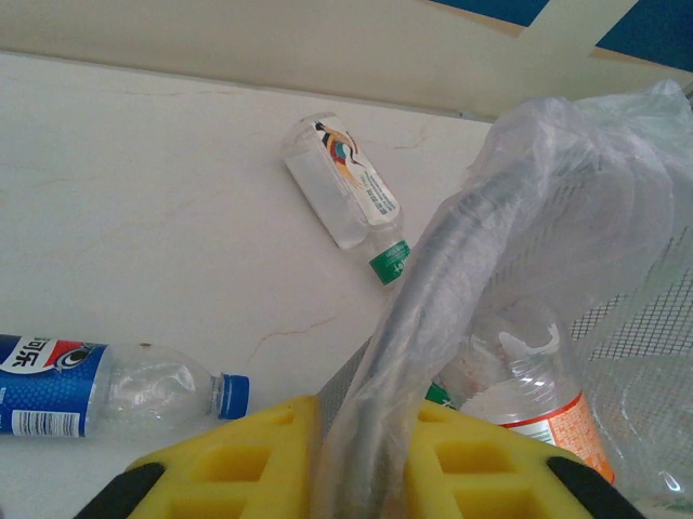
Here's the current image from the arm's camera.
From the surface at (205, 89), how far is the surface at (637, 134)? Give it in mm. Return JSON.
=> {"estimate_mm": 426}
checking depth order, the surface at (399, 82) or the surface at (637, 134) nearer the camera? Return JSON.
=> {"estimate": "surface at (637, 134)"}
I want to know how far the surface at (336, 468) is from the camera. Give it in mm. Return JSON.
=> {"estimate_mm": 70}
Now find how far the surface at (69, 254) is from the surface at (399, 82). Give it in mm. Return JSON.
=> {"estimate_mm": 437}
